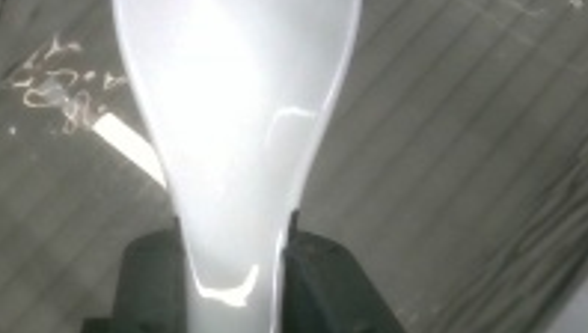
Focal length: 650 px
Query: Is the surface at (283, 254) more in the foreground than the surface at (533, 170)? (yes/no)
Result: Yes.
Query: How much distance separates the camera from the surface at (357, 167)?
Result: 206 millimeters.
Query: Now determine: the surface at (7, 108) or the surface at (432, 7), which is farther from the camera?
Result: The surface at (432, 7).
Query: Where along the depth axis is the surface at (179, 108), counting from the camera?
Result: 84 millimeters.
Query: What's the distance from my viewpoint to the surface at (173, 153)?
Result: 82 millimeters.
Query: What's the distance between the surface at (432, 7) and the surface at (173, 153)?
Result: 166 millimeters.
